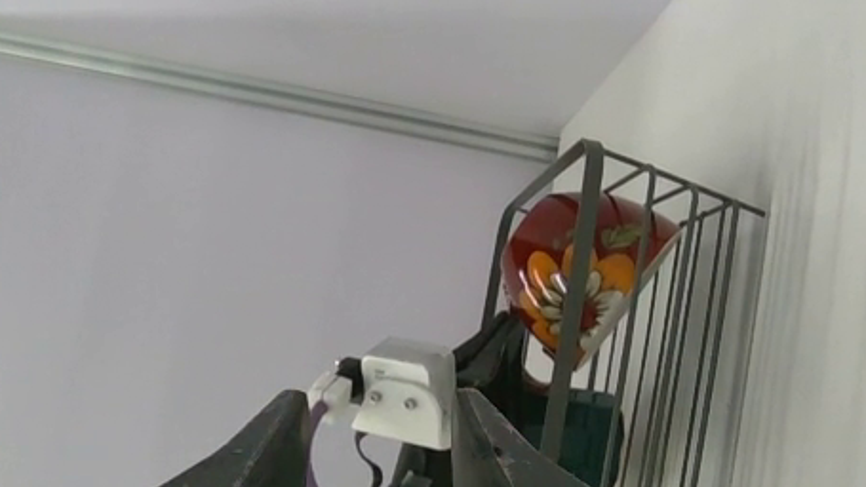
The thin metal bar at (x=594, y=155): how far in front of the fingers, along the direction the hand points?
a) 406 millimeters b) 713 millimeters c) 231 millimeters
c
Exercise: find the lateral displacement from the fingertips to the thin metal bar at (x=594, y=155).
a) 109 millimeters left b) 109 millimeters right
b
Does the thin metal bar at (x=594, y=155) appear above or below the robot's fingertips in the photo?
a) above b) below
a
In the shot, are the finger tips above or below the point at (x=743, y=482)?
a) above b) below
a
